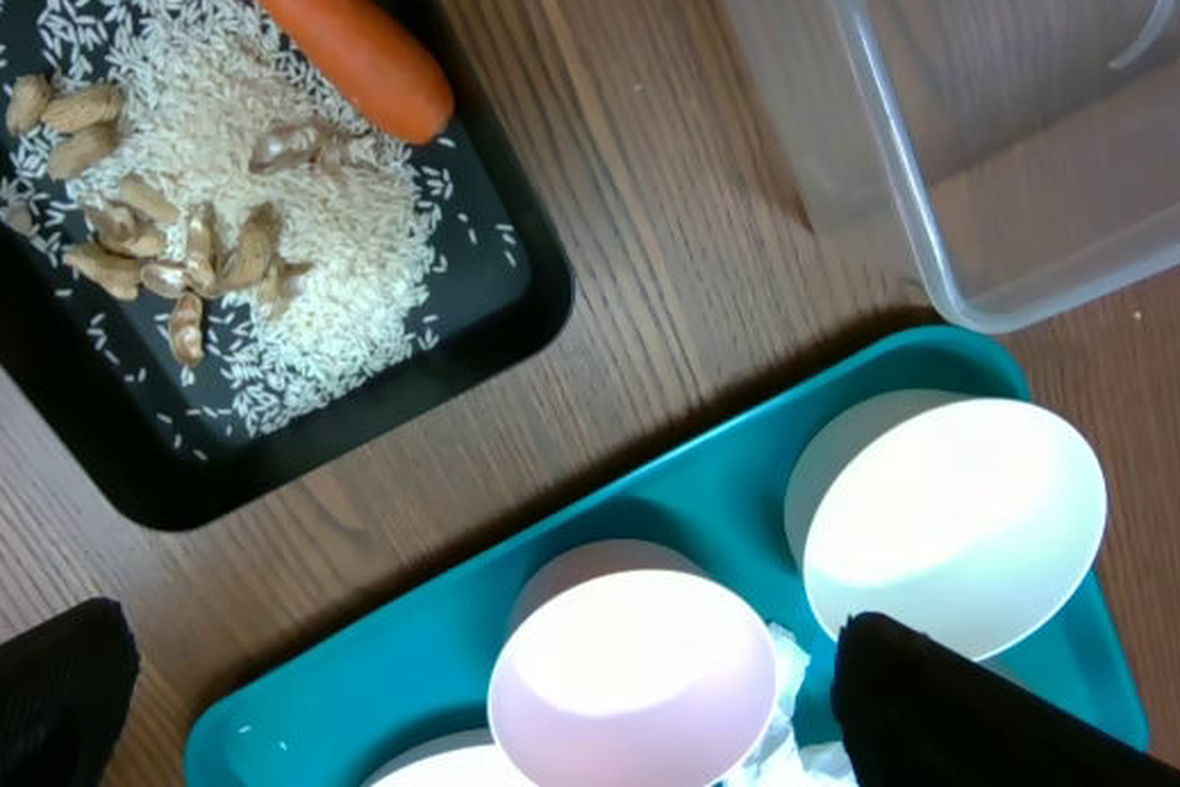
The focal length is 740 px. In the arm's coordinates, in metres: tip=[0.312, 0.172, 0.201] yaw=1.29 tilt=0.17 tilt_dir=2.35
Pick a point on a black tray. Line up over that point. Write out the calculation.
Black tray: pixel (508, 287)
Going straight down, the gripper lands at: (441, 304)
Offset right in the image ≈ 0.026 m
Offset up in the image ≈ 0.007 m
Image right, in the arm's axes = (cos(yaw), sin(yaw)) = (cos(1.29), sin(1.29)) = (0.277, 0.961)
Image up, in the arm's axes = (-sin(yaw), cos(yaw)) = (-0.961, 0.277)
Move = offset right × image right + offset up × image up = 0.026 × (0.277, 0.961) + 0.007 × (-0.961, 0.277) = (0.000, 0.027) m
New position = tip + move = (0.312, 0.172) + (0.000, 0.027) = (0.312, 0.199) m
Distance to move = √(0.000² + 0.027²) = 0.027 m
Lined up before the move (within 0.02 m)? 0.027 ≥ 0.02, so no
